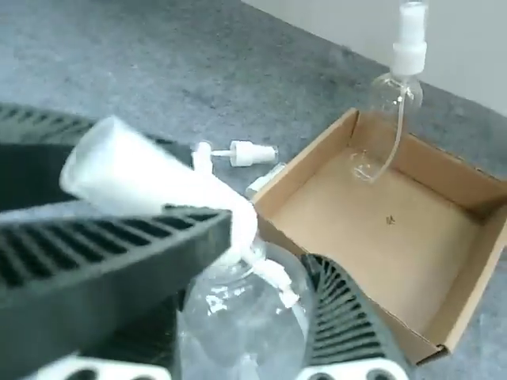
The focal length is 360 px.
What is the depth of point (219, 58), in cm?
42.7
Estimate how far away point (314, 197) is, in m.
0.305
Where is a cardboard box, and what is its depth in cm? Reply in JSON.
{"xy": [417, 235], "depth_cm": 28.7}
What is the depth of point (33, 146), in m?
0.078
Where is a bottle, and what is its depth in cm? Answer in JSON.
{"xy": [394, 100], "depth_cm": 26.1}
